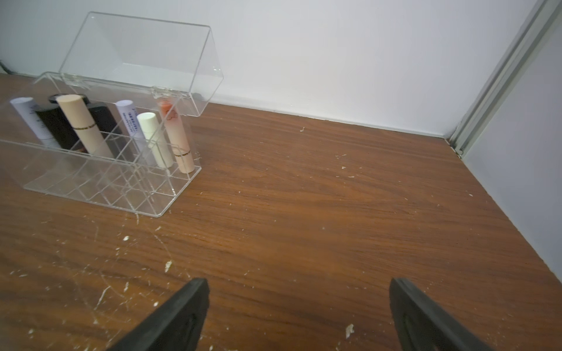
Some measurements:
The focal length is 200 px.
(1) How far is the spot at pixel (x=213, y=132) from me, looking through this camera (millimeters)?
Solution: 391 millimeters
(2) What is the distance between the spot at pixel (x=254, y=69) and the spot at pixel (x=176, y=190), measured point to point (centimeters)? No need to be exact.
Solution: 30 centimeters
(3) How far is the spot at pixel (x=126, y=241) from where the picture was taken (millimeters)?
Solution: 206 millimeters
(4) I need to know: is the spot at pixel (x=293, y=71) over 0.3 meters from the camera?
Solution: yes
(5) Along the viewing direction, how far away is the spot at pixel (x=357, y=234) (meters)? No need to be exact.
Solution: 0.24 meters
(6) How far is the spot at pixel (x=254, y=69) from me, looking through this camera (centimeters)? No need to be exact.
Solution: 43 centimeters
